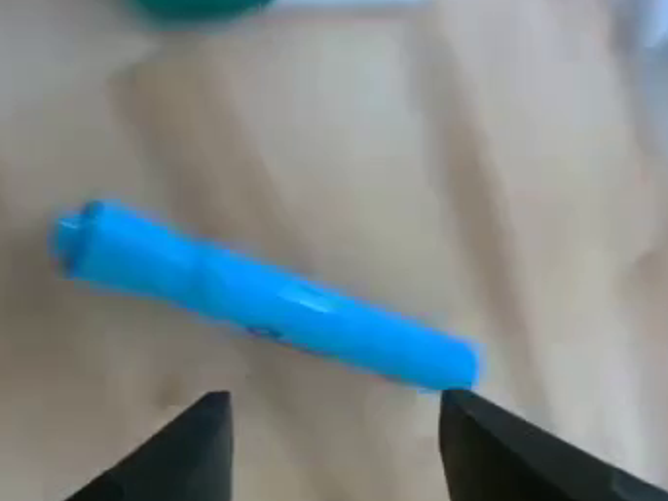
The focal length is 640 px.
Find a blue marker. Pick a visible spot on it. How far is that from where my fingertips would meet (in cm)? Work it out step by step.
Where the fingertips would meet: at (351, 426), depth ≈ 10.9 cm
Blue marker: at (261, 320), depth ≈ 14.9 cm
Forward = object depth − fingertip depth = 14.9 − 10.9 = 4.0 cm
Right of the fingertips ≈ -1.7 cm
Down from the fingertips ≈ -1.8 cm
Total distance = √(forward² + right² + down²) = √(4.0² + (-1.7)² + (-1.8)²) = 4.7 cm
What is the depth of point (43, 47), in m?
0.131
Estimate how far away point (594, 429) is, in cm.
23.8
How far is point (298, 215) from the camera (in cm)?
16.5
